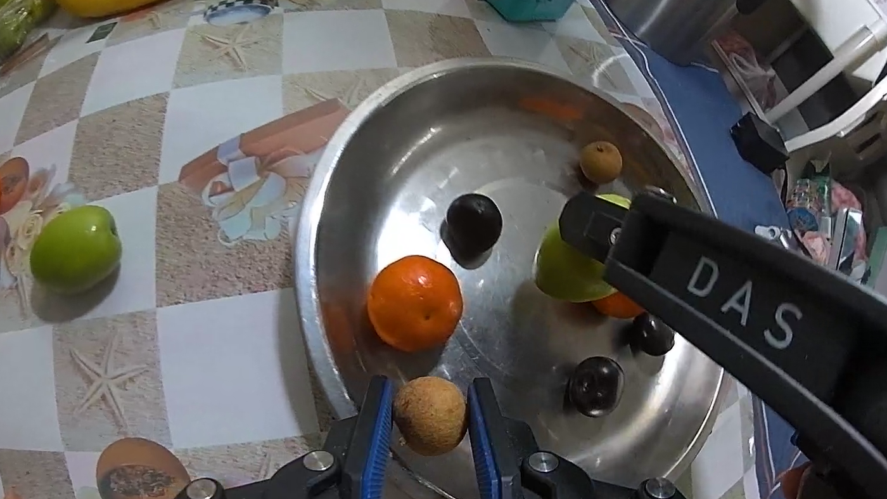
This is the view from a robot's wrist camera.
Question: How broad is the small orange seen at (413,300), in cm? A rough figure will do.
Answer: about 4 cm

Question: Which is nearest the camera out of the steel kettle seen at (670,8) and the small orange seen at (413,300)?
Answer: the small orange

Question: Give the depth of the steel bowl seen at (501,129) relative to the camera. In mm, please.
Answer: about 204 mm

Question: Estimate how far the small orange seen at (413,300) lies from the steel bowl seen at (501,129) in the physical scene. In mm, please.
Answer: about 122 mm

